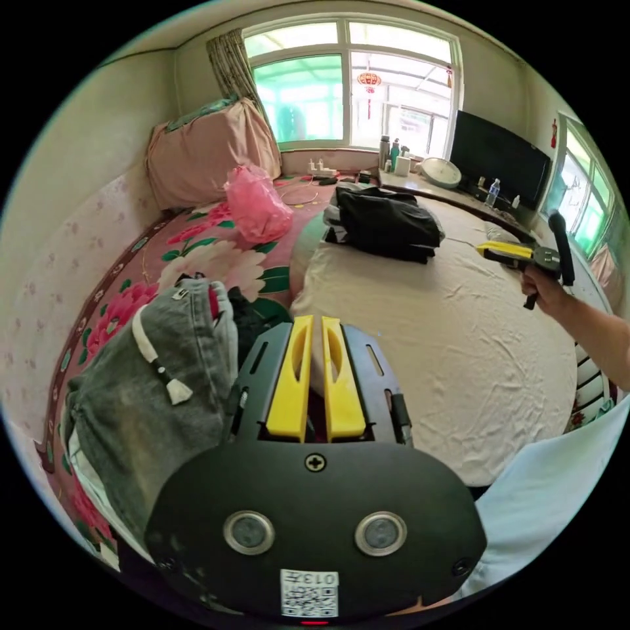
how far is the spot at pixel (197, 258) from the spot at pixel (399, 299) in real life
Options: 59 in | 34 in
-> 34 in
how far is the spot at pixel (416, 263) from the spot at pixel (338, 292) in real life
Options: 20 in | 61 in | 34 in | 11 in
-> 11 in
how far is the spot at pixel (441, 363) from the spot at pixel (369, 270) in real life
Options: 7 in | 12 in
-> 12 in
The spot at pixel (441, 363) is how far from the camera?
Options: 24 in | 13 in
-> 13 in
